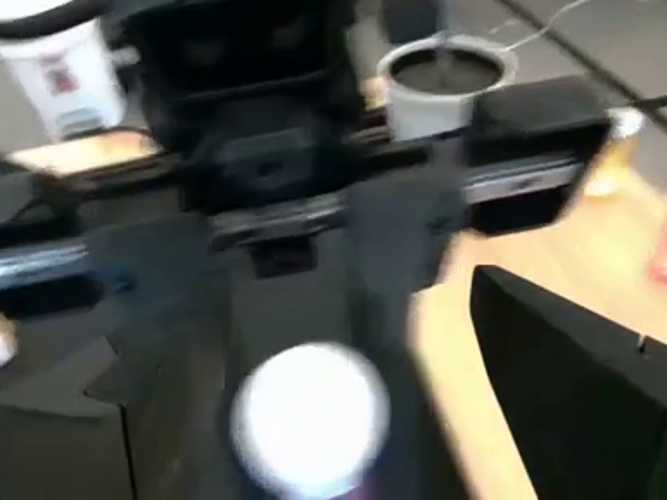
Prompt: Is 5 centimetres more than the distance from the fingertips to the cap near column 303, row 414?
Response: yes

